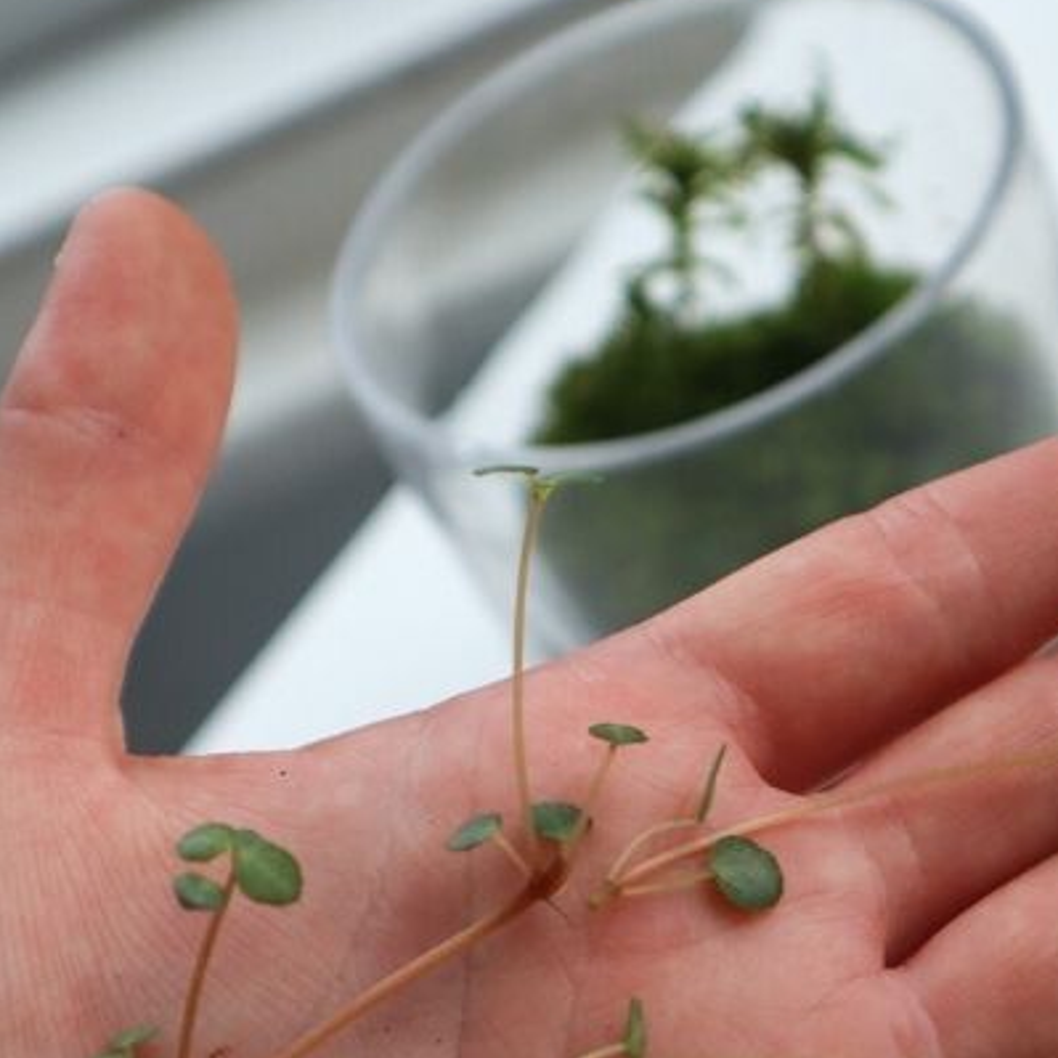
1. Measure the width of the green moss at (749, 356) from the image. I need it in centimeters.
Probably around 5.1 centimeters.
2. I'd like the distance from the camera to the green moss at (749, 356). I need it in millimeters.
About 468 millimeters from the camera.
